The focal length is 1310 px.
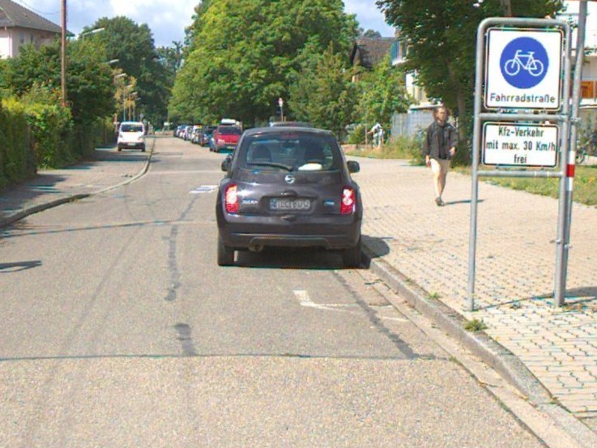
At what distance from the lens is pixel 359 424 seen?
6.79 metres

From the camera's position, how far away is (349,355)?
344 inches

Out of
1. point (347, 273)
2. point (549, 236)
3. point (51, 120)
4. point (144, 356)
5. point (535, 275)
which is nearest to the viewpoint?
point (144, 356)

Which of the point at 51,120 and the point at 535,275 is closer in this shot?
the point at 535,275

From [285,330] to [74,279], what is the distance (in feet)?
13.4

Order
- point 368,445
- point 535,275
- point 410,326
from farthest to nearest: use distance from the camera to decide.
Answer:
point 535,275 > point 410,326 > point 368,445

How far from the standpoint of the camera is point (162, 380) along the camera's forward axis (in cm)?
776

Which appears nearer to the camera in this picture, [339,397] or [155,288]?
[339,397]

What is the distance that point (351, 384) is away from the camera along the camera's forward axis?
25.4ft

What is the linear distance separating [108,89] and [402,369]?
51981mm

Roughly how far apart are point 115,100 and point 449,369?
55624 mm

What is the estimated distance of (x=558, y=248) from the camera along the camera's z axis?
14.6 meters

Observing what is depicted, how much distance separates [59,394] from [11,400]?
0.30 m

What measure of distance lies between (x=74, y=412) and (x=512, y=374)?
272 centimetres

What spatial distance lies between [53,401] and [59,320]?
3.12 m

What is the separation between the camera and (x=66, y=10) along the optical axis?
5389 centimetres

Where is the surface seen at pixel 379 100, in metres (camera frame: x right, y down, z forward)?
(4.07, -5.93, 66.10)

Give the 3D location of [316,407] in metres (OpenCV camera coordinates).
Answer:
(0.09, 0.94, 7.11)

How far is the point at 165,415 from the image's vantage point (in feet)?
22.5

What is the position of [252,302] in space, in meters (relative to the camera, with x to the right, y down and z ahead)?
(-0.40, 0.64, 11.38)

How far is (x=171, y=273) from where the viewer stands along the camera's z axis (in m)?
13.7

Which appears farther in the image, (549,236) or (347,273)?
(549,236)

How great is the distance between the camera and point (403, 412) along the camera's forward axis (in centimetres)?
707
